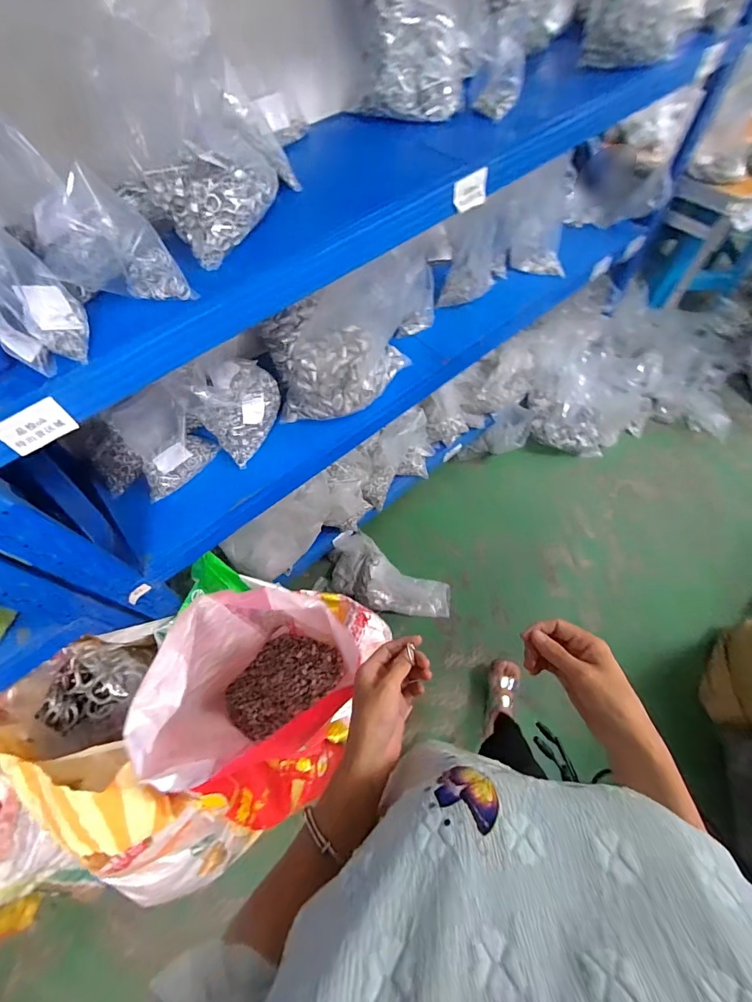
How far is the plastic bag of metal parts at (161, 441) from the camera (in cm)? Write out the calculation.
Edges: (136, 394), (189, 481)
Physical size ≈ 22.8 cm
Size in pixels = sqrt((189 - 136)^2 + (481 - 394)^2) = 102 px
Focal length ≈ 420 px
Depth = focal length * physical size / size in pixels = 420 * 22.8 / 102 = 93.9 cm
